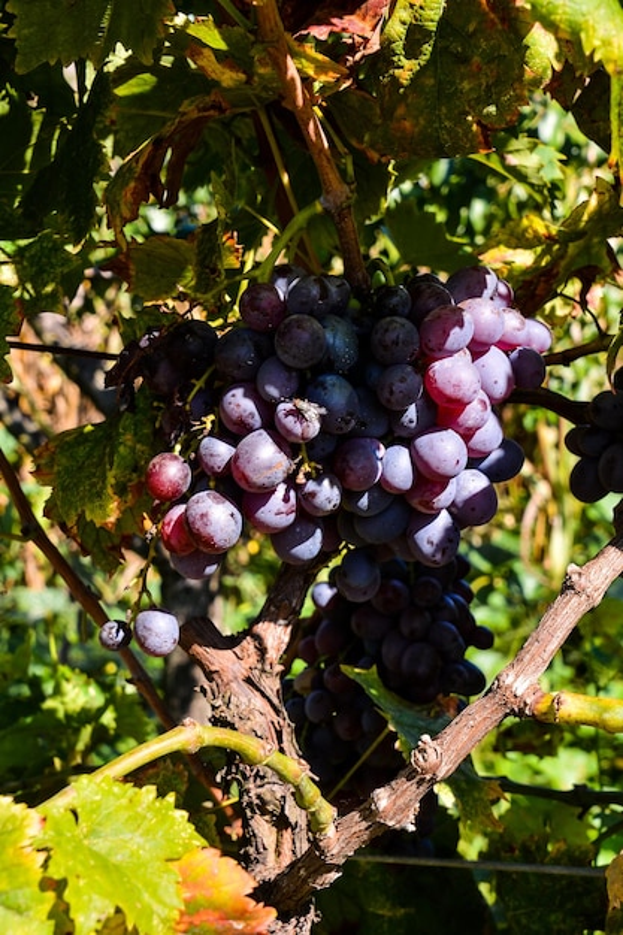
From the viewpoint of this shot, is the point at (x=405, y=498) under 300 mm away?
No.
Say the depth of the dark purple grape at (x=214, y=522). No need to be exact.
554 mm.
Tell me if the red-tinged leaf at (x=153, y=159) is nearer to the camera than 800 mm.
Yes.
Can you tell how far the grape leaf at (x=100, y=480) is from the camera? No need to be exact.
615 mm.
